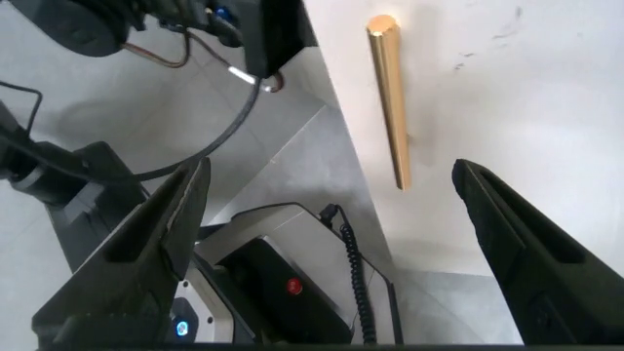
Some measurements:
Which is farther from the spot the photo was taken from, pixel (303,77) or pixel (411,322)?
pixel (303,77)
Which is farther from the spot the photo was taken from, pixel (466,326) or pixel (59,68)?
pixel (466,326)
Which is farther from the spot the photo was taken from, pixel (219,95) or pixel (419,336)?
pixel (219,95)
